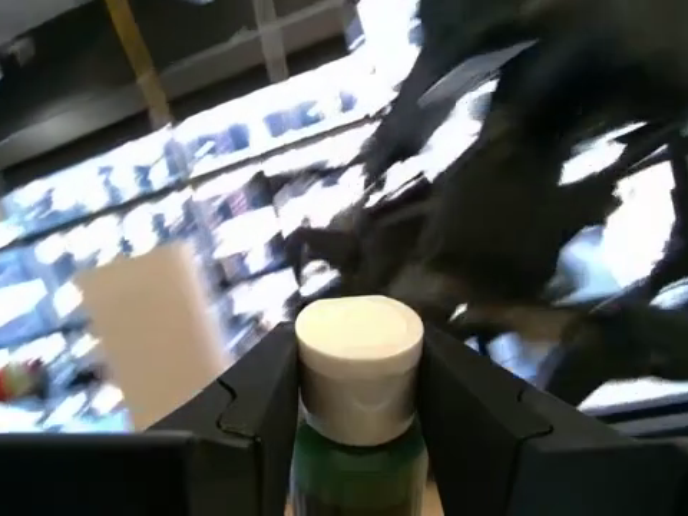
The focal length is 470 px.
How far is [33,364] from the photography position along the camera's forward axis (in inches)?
88.09

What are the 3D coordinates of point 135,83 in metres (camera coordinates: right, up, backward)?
(-1.525, 1.271, -3.281)

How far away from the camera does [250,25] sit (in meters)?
3.15

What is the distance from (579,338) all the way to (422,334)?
135 mm

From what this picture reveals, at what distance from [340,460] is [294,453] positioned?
1.2 cm

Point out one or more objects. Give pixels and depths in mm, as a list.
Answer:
- small green bottle (359, 459): 94 mm

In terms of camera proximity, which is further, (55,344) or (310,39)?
(55,344)

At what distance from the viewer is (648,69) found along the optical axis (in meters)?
0.17

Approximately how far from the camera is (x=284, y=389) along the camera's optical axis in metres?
0.08

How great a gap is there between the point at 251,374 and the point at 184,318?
0.51m

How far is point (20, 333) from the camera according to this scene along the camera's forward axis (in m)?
3.75

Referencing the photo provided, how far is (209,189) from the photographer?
3.44 m

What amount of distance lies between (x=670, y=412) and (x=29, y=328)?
14.491 ft

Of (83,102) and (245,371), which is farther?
(83,102)

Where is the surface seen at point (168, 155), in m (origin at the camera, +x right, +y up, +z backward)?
(-1.333, 0.775, -3.428)

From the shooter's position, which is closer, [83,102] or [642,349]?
[642,349]

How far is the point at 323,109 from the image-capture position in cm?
326.8

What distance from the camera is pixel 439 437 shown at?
3.37 inches
